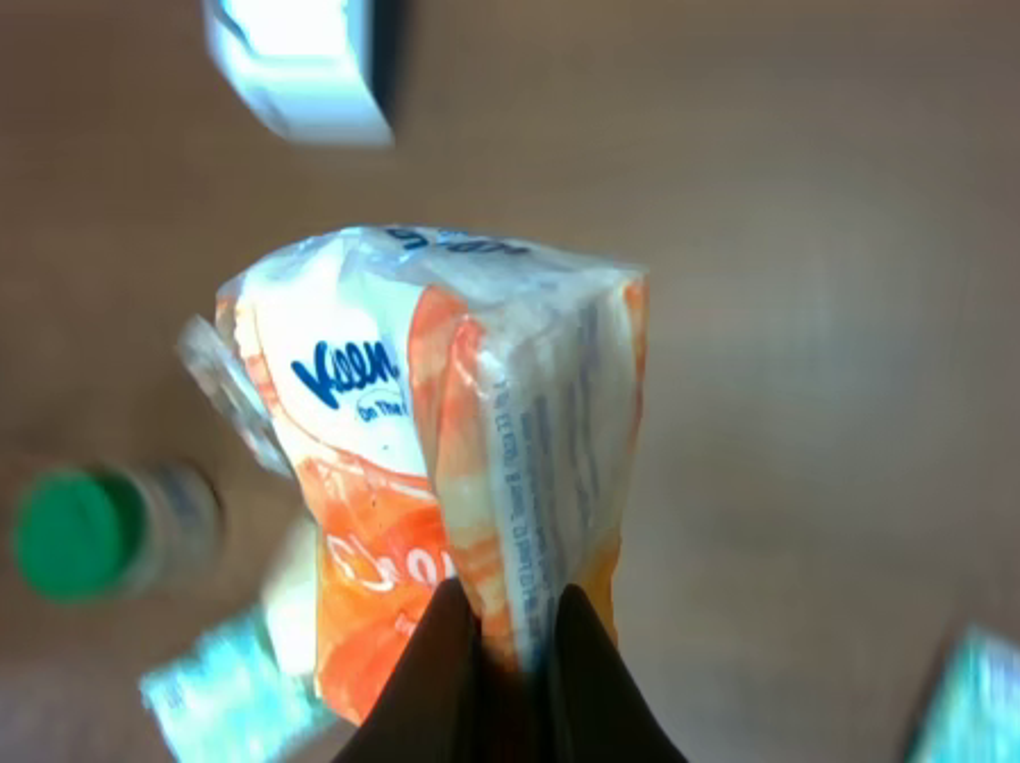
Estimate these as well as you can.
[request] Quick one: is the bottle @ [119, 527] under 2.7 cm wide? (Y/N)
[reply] N
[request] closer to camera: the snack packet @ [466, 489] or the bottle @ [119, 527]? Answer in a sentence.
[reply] The snack packet is nearer the lens.
